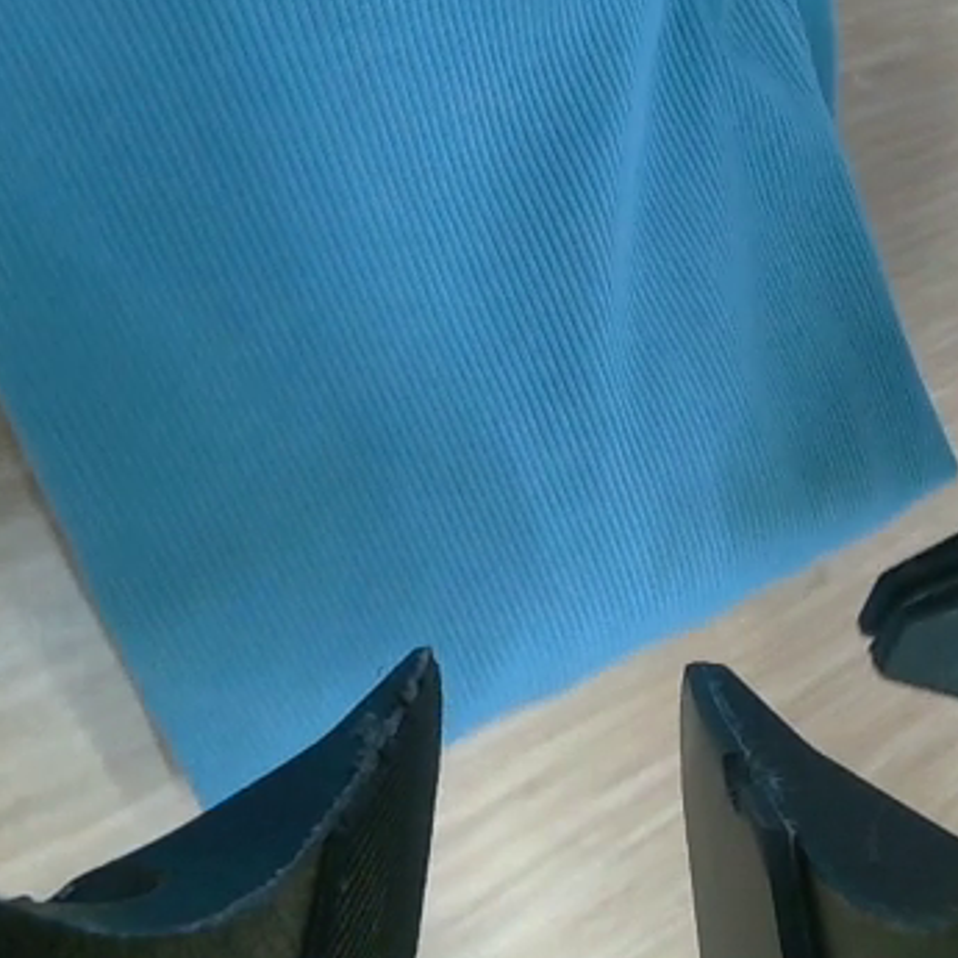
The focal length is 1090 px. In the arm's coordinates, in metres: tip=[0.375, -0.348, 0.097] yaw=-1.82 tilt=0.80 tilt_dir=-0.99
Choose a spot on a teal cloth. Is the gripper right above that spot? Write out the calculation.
Teal cloth: at (395, 256)
Going straight down, the gripper lands at: (417, 578)
Offset right in the image ~ -0.001 m
Offset up in the image ~ 0.052 m
Image right, in the arm's axes = (cos(yaw), sin(yaw)) = (cos(-1.82), sin(-1.82)) = (-0.247, -0.969)
Image up, in the arm's axes = (-sin(yaw), cos(yaw)) = (0.969, -0.247)
Move = offset right * image right + offset up * image up = -0.001 * (-0.247, -0.969) + 0.052 * (0.969, -0.247) = (0.051, -0.012) m
Goal = tip + move = (0.375, -0.348) + (0.051, -0.012) = (0.426, -0.360) m
Distance to move = sqrt(0.051**2 + (-0.012)**2) = 0.052 m
Lined up (within 0.02 m)? 0.052 >= 0.02, so no
